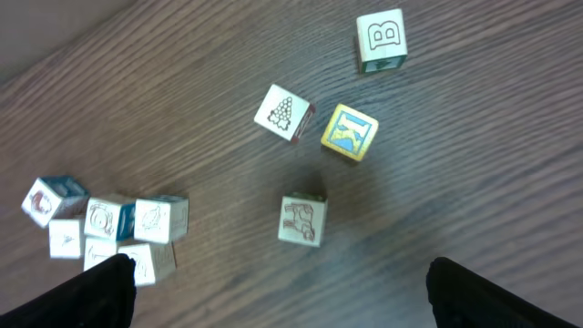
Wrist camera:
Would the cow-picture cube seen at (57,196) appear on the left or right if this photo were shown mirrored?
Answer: right
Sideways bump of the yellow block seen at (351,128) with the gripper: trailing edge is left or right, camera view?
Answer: left
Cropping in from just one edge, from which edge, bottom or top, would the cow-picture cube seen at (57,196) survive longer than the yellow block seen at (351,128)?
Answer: top
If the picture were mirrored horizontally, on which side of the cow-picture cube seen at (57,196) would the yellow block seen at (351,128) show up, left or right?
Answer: left
